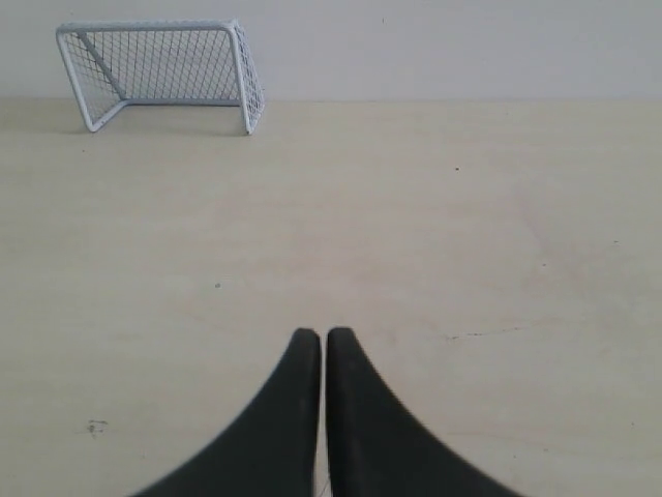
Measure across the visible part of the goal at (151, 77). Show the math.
Actual size: about 21.1 cm
Edge pixels: (70, 79), (256, 76)
Size in the image = sqrt((256 - 70)^2 + (79 - 76)^2) = 186 px
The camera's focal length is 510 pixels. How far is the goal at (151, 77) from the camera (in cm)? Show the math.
Distance = focal length * actual size / size in the image = 510 * 21.1 / 186 = 57.9 cm
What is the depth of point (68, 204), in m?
0.493
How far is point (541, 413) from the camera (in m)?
0.294
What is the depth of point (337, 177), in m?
0.512
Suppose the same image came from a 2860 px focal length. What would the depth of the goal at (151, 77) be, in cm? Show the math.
Distance = focal length * actual size / size in the image = 2860 * 21.1 / 186 = 324.4 cm
